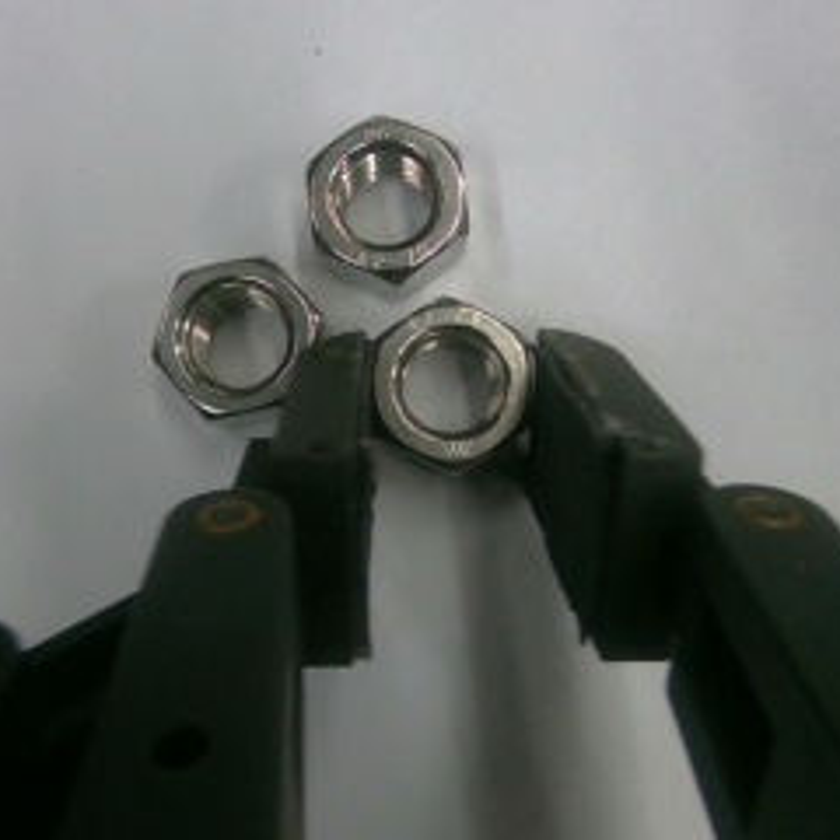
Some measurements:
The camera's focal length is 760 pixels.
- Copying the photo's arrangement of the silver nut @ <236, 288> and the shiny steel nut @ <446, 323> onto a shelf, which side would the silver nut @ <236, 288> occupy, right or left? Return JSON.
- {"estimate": "left"}
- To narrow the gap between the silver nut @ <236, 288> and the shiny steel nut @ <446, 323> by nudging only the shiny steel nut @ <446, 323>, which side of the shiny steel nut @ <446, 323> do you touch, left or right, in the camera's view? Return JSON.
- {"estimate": "right"}
